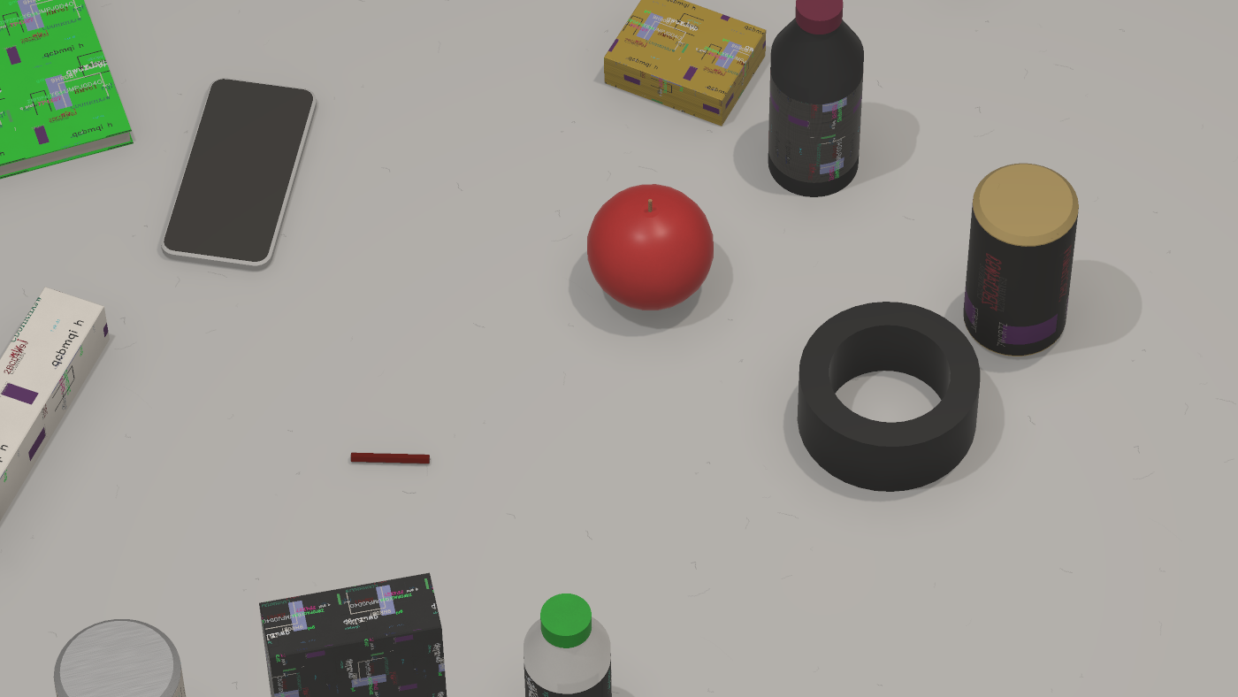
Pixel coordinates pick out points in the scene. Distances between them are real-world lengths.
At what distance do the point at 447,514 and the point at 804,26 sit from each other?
0.38 metres

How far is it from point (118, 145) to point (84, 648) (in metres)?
0.48

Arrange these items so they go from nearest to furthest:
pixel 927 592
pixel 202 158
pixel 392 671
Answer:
1. pixel 392 671
2. pixel 927 592
3. pixel 202 158

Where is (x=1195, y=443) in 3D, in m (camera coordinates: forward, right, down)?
(2.866, 0.363, 0.060)

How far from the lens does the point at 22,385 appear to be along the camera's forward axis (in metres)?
2.86

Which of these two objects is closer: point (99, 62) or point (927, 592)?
point (927, 592)

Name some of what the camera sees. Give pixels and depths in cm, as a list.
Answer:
- box (685, 57): 302.6 cm
- can (1020, 259): 282.5 cm

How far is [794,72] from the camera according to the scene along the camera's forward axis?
2902mm

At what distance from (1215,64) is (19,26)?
806mm

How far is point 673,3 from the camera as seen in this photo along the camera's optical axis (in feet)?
10.03

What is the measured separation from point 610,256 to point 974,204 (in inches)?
9.28

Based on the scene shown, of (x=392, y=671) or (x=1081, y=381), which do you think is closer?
(x=392, y=671)

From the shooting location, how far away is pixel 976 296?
287.9 centimetres

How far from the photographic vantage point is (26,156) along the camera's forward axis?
9.839 feet

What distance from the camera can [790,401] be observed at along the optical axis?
288.9 cm

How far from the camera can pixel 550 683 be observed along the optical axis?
2673 mm

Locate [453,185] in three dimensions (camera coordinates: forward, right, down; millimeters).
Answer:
(2998, -109, -108)

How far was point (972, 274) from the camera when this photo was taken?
287.1cm
